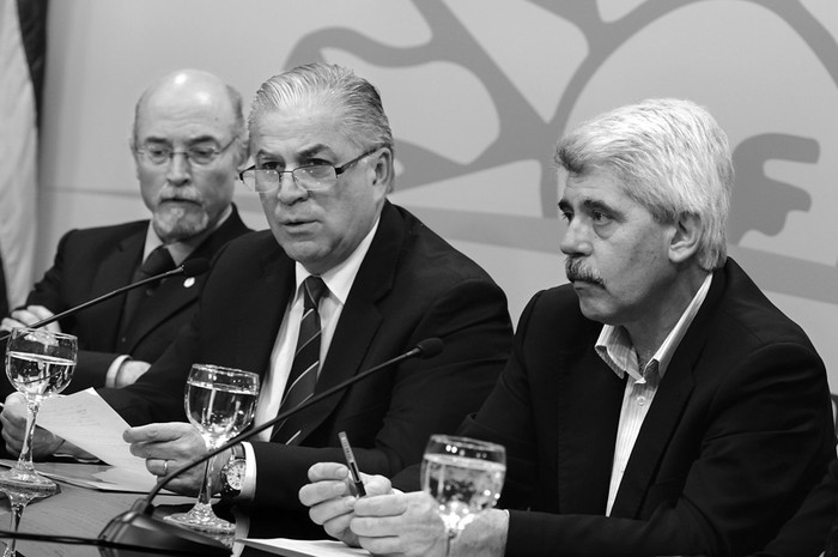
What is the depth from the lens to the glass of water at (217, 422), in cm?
503.1
